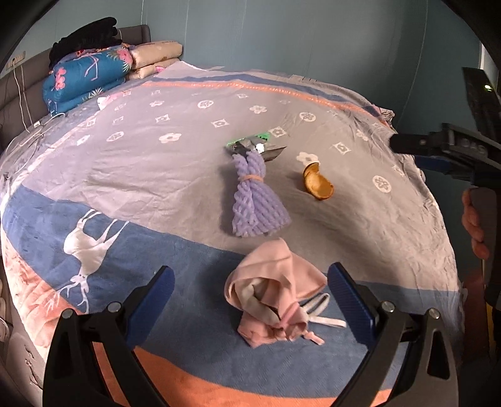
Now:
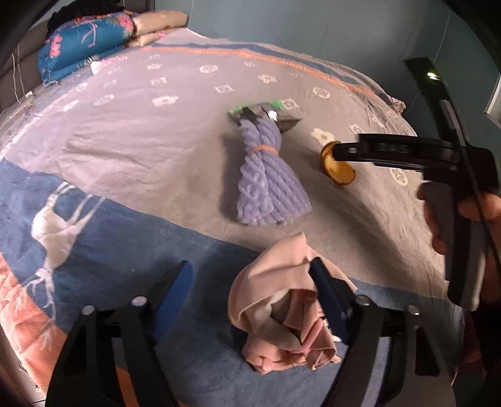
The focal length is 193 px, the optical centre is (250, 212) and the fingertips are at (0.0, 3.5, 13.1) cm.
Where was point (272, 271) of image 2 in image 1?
[251, 266]
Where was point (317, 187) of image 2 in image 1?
[299, 203]
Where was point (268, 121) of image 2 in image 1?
[255, 154]
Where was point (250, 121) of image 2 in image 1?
[241, 155]
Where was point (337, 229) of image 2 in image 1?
[316, 236]
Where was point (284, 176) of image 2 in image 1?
[267, 197]
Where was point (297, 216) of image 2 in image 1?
[279, 228]
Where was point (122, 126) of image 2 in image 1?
[135, 162]
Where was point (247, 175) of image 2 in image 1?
[239, 199]
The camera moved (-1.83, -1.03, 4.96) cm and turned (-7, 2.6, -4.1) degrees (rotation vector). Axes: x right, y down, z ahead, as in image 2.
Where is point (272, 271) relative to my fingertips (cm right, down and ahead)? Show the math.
Match in image 1: (251, 266)
Lens distortion: small
Without the rotation = (251, 266) rotated by (7, -2.6, 4.1) degrees = (239, 241)
Shift in x = 239 - 272 = -33 px
Pixels from centre = 239 - 250 = -11 px
Depth = (focal length × move right - pixels from centre × move ahead) / shift = (193 × (-1.83) - (-11) × 4.96) / (-33) = (-353.19 - (-54.56)) / (-33) = -298.63 / (-33) = 9.0 cm
Right of the camera ≈ 1.1 cm
Down from the camera ≈ 2.9 cm
Offset = (right, down, depth) - fingertips = (1.1, 2.9, 9.0) - (0.0, 3.5, 13.1) = (1.1, -0.6, -4.1) cm
If I closed now, would that point be between the fingertips? maybe
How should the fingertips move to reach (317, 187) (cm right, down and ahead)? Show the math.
Match in image 1: (299, 203)
Lens distortion: too large to triangulate
Depth by eye ≈ 20.9 cm
Right of the camera ≈ 7.7 cm
Down from the camera ≈ -2.9 cm
Offset = (right, down, depth) - fingertips = (7.7, -2.9, 20.9) - (0.0, 3.5, 13.1) = (7.7, -6.4, 7.8) cm
If I closed now, would that point be between the fingertips? no
